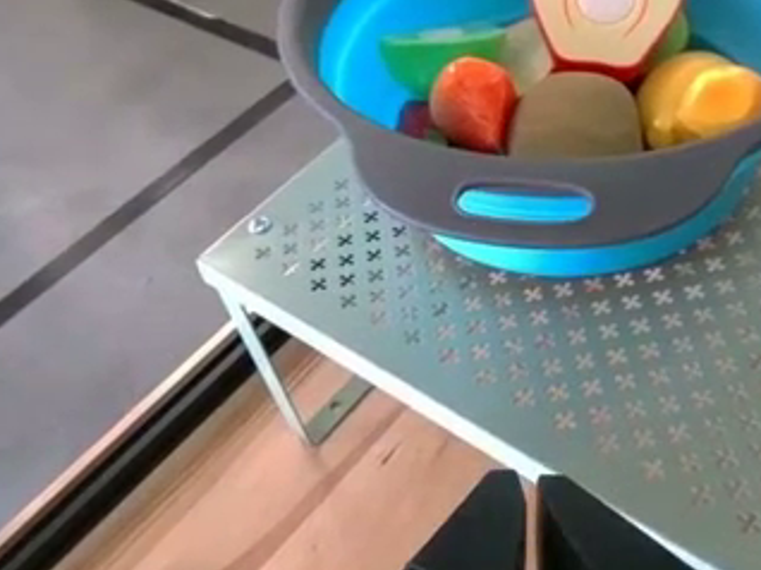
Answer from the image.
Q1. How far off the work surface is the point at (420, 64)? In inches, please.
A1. 8.0 inches

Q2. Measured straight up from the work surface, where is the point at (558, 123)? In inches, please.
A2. 7.8 inches

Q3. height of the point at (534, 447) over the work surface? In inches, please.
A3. 6.0 inches

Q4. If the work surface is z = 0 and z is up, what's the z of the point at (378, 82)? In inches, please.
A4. 7.8 inches

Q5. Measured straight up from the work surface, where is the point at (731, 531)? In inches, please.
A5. 6.0 inches

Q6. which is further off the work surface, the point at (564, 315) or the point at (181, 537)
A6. the point at (564, 315)

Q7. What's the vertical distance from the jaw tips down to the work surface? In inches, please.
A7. 10.5 inches

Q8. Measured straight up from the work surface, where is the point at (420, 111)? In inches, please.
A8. 7.5 inches

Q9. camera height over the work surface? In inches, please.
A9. 14.5 inches

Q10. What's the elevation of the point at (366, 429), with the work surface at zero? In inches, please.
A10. 0.0 inches

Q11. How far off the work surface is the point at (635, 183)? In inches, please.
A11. 9.2 inches

